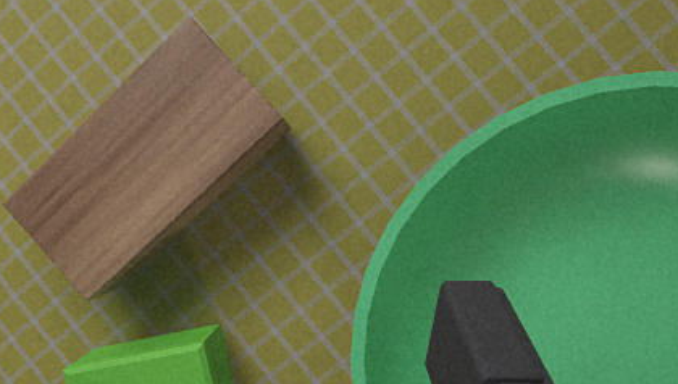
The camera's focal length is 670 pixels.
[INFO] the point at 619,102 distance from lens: 15.9 cm
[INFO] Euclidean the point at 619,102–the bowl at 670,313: 5.8 cm
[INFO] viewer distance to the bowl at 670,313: 18.0 cm
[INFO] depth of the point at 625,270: 18.0 cm
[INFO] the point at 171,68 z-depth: 15.8 cm
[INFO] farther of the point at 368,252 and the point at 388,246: the point at 368,252
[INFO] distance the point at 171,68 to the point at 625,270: 12.2 cm
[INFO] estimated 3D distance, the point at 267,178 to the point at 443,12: 6.2 cm
